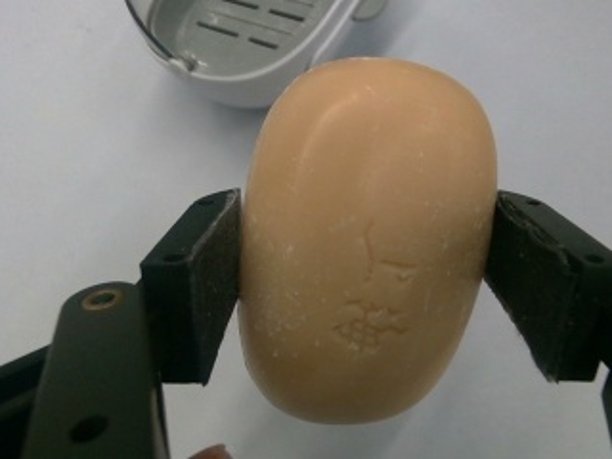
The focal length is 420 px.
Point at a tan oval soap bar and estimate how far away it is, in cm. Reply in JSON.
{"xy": [370, 190], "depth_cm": 8.3}
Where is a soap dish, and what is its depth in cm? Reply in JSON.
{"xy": [232, 27], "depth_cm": 19.8}
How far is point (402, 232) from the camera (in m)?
0.08
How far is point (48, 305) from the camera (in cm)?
18.7
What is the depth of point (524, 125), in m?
0.20
